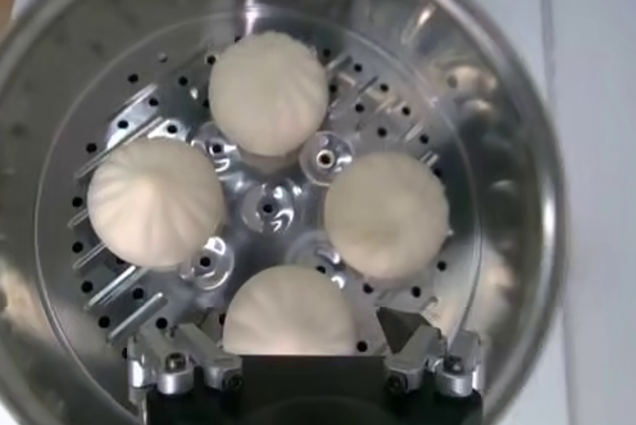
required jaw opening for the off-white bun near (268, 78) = 0.071m
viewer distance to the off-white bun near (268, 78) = 0.237m
